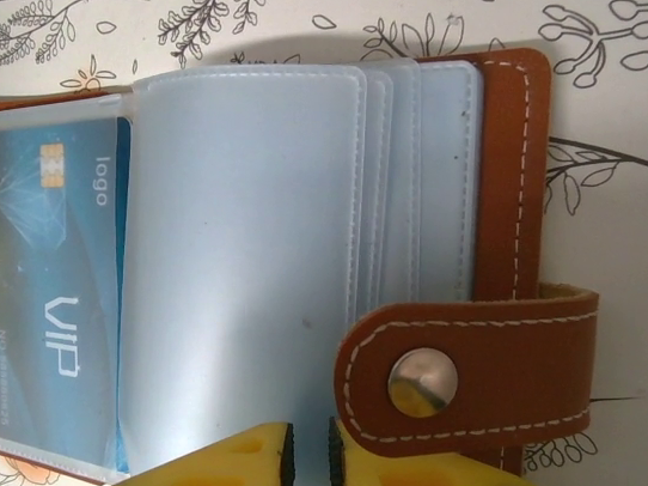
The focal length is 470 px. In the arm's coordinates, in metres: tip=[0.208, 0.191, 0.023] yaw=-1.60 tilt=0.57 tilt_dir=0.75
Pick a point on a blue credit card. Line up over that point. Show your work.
Blue credit card: pixel (54, 181)
Where the gripper would land: (312, 441)
Offset right in the image ≈ -0.069 m
Offset up in the image ≈ 0.056 m
Image right, in the arm's axes = (cos(yaw), sin(yaw)) = (cos(-1.60), sin(-1.60)) = (-0.029, -1.000)
Image up, in the arm's axes = (-sin(yaw), cos(yaw)) = (1.000, -0.029)
Move = offset right × image right + offset up × image up = -0.069 × (-0.029, -1.000) + 0.056 × (1.000, -0.029) = (0.058, 0.067) m
Target = tip + move = (0.208, 0.191) + (0.058, 0.067) = (0.266, 0.258) m
Length of the move = √(0.058² + 0.067²) = 0.089 m
Lined up already (within 0.02 m)? 0.089 ≥ 0.02, so no
